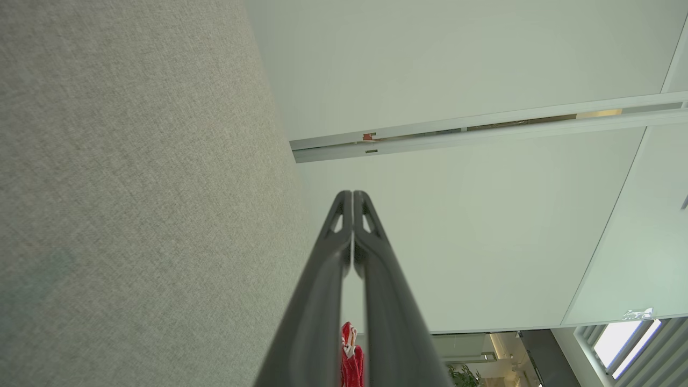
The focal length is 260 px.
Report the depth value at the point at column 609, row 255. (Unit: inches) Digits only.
34.5

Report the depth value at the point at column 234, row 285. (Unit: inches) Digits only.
9.3

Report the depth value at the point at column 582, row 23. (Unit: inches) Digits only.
21.7

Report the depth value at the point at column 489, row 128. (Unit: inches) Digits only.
27.5

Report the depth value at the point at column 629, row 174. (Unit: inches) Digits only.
28.3

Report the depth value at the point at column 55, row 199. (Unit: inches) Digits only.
4.6

